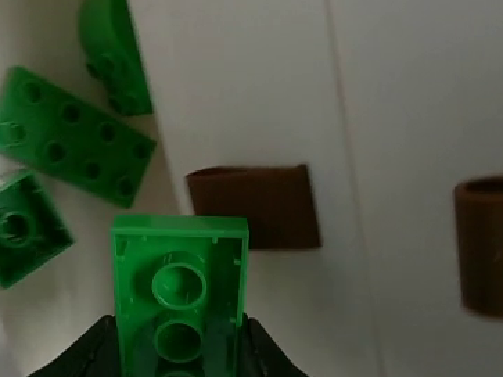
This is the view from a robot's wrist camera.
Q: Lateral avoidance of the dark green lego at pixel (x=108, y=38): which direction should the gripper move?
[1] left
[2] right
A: 2
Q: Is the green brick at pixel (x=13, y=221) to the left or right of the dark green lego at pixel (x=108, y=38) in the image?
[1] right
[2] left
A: 2
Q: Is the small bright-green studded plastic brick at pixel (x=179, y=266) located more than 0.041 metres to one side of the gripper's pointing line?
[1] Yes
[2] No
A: 2
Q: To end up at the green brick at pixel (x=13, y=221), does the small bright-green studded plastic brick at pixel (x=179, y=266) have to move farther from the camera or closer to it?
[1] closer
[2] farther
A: 2
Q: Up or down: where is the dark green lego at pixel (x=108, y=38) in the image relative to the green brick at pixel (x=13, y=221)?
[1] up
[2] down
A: 1
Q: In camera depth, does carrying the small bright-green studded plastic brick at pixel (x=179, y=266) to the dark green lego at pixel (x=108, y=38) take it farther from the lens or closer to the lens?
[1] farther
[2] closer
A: 1
